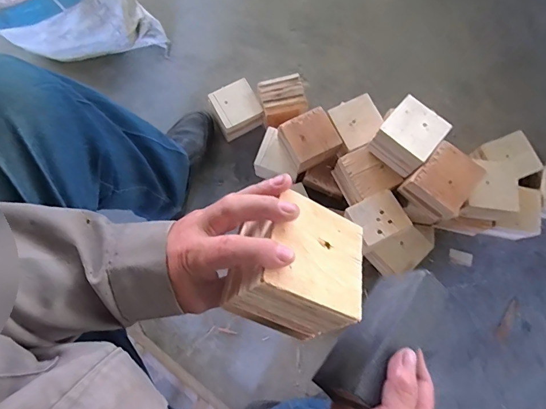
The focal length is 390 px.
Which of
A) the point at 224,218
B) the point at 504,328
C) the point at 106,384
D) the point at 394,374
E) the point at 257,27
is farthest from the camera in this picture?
the point at 257,27

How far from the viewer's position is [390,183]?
0.72 metres

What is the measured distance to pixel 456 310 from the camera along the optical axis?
82.8 cm

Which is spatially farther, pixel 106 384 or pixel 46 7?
pixel 46 7

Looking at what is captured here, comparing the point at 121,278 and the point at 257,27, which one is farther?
the point at 257,27

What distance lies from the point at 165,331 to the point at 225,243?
635 millimetres

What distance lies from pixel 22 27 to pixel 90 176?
544 millimetres

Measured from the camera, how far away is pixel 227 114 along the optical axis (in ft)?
2.72

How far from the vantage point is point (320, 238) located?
1.085ft

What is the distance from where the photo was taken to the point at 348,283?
1.060 feet

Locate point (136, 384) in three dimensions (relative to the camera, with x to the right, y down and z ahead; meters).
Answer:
(-0.098, 0.129, 0.274)

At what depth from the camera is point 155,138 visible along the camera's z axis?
679 mm

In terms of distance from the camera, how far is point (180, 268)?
311 millimetres

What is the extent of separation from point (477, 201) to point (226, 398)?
60.5 centimetres

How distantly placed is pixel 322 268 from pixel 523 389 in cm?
70.7

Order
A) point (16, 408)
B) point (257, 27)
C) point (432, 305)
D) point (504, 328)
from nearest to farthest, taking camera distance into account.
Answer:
point (16, 408) < point (432, 305) < point (504, 328) < point (257, 27)

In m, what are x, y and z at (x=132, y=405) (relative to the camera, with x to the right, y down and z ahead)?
(-0.096, 0.137, 0.261)

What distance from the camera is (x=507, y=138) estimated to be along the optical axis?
32.72 inches

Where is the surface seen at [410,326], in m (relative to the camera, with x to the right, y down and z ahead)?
(0.127, 0.114, 0.368)

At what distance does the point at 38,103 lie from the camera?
38.4 centimetres

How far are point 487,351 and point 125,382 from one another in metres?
0.77

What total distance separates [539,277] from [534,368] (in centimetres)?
18.4

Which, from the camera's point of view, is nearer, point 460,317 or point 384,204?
point 384,204
